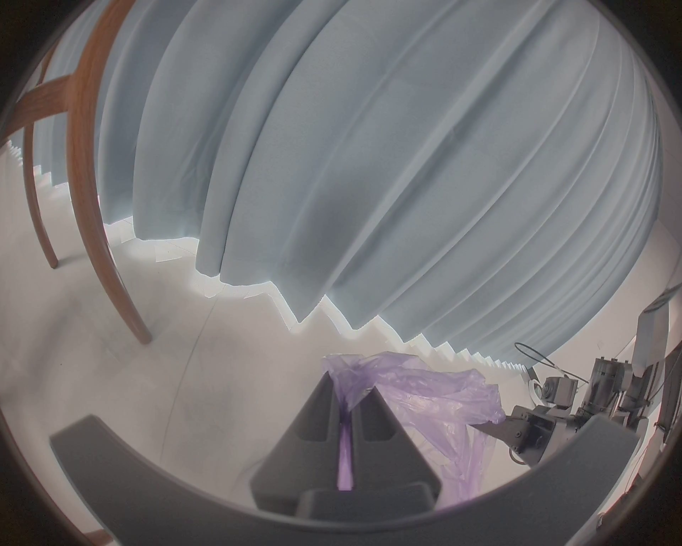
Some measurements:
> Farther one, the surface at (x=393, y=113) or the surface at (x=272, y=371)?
surface at (x=272, y=371)
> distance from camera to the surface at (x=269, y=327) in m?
0.421
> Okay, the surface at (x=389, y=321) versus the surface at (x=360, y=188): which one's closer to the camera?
surface at (x=360, y=188)
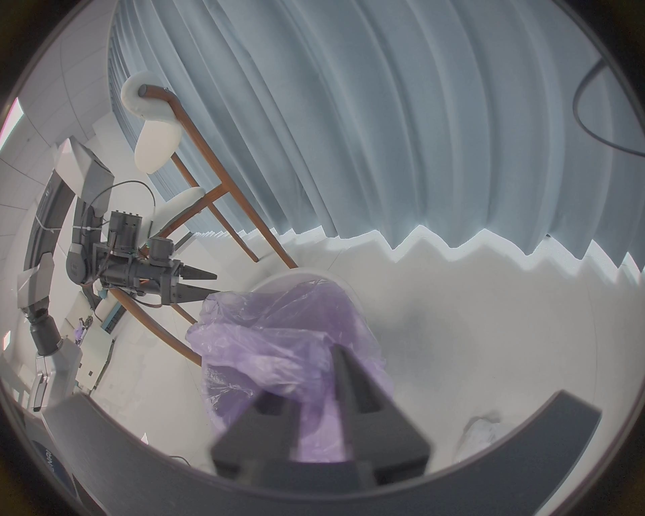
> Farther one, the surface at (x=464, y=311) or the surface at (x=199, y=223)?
surface at (x=199, y=223)
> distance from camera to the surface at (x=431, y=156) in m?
0.329
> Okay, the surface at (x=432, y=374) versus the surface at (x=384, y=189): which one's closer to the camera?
surface at (x=432, y=374)
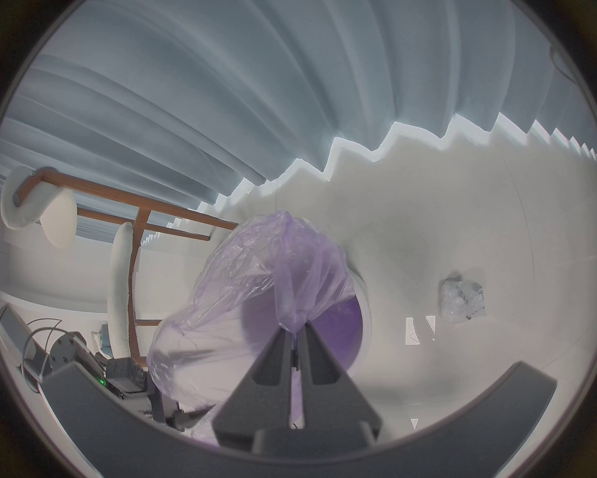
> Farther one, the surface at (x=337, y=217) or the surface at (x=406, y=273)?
surface at (x=337, y=217)
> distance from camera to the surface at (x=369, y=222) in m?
0.419
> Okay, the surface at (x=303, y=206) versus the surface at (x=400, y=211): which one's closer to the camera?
surface at (x=400, y=211)
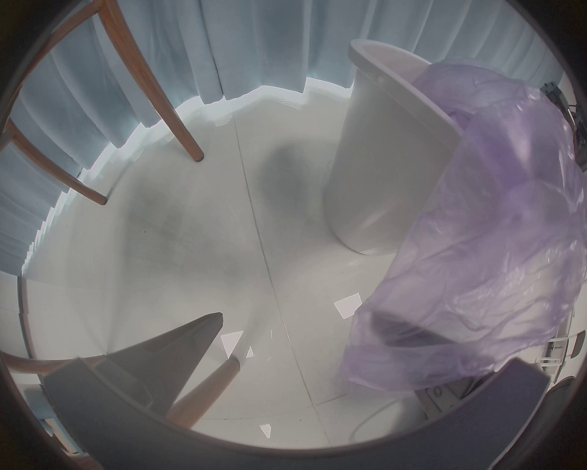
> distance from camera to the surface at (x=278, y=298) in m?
0.247
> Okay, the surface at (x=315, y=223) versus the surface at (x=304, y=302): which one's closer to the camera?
surface at (x=304, y=302)
